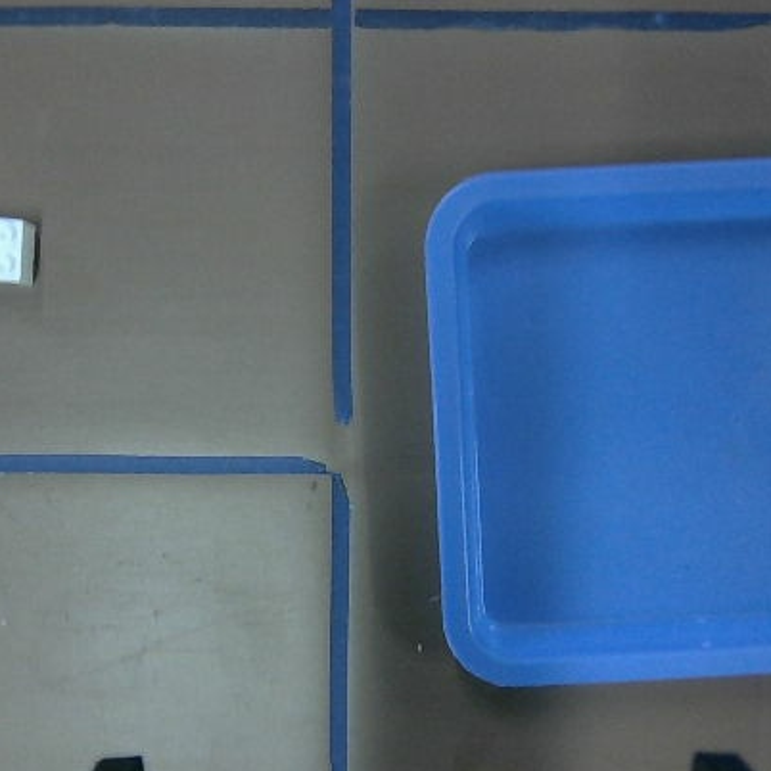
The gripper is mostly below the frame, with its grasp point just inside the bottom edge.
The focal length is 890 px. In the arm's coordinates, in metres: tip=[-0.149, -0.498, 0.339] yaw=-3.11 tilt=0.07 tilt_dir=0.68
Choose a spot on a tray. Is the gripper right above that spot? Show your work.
Tray: at (449, 461)
Going straight down, the gripper lands at: (409, 456)
Offset right in the picture: about 0.021 m
Offset up in the picture: about 0.005 m
Picture right, in the arm's axes = (cos(yaw), sin(yaw)) = (cos(-3.11), sin(-3.11)) = (-1.000, -0.032)
Picture up, in the arm's axes = (-sin(yaw), cos(yaw)) = (0.032, -1.000)
Move = offset right * picture right + offset up * picture up = 0.021 * (-1.000, -0.032) + 0.005 * (0.032, -1.000) = (-0.021, -0.006) m
Goal = tip + move = (-0.149, -0.498) + (-0.021, -0.006) = (-0.170, -0.504) m
Length of the move = sqrt((-0.021)^2 + (-0.006)^2) = 0.022 m
Lined up (within 0.02 m)? 0.022 >= 0.02, so no
